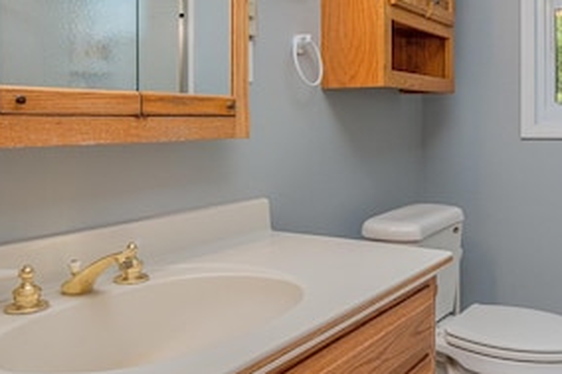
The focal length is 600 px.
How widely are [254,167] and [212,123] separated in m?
0.30

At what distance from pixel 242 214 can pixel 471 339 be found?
772 millimetres

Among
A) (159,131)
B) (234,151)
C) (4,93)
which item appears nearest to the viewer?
(4,93)

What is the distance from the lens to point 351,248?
138 centimetres

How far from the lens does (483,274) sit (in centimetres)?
236

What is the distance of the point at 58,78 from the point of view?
42.4 inches

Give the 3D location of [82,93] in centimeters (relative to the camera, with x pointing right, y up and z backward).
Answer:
(-34, 17, -109)

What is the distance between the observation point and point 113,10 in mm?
1178

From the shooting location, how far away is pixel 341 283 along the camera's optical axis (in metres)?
1.08

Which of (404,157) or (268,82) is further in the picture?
(404,157)

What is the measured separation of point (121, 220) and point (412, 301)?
0.62m

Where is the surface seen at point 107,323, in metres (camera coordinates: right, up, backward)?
(-0.28, -0.23, -1.10)

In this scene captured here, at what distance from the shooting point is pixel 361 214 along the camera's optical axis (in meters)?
2.08

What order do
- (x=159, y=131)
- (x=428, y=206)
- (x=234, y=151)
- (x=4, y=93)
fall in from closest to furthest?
(x=4, y=93) → (x=159, y=131) → (x=234, y=151) → (x=428, y=206)

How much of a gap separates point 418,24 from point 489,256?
1003 millimetres

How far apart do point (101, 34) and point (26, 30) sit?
15 centimetres

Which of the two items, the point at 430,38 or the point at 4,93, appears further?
the point at 430,38

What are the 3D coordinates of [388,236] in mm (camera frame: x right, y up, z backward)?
(338, -150, -1820)

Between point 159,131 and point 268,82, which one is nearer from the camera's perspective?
point 159,131

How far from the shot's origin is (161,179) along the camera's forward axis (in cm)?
138

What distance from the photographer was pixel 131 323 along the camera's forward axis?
1.13 meters

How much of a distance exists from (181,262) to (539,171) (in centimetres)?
150

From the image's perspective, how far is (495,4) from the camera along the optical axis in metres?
2.24
